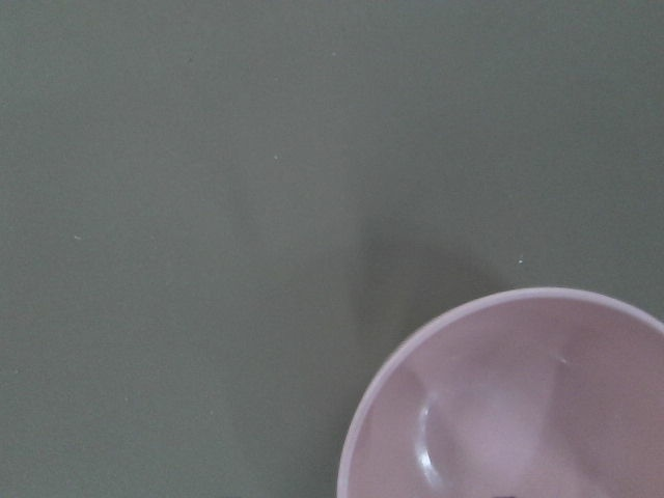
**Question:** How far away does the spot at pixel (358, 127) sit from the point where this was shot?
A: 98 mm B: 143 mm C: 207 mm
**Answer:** C

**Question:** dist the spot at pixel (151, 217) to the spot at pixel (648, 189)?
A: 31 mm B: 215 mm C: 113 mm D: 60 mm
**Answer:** B

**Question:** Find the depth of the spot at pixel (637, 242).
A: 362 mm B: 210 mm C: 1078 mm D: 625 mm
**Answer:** B

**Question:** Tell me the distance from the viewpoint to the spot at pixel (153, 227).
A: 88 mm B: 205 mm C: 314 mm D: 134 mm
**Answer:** B

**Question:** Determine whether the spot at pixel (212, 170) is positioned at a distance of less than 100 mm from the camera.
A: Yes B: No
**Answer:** B

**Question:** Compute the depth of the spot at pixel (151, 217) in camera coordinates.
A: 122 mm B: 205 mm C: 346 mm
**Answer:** B

